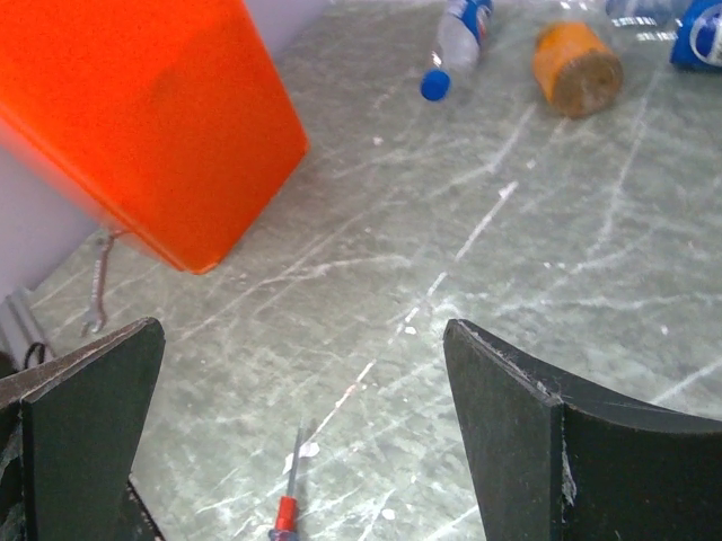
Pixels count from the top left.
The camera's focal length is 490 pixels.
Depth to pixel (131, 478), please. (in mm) The camera is 424 millimetres from pixel (131, 478).
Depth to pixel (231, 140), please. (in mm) The camera is 514 millimetres from pixel (231, 140).
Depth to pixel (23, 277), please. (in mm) The camera is 666 millimetres from pixel (23, 277).
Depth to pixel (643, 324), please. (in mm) The camera is 355 millimetres from pixel (643, 324).
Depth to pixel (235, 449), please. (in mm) The camera is 405 millimetres from pixel (235, 449).
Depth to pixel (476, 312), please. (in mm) The camera is 404 millimetres from pixel (476, 312).
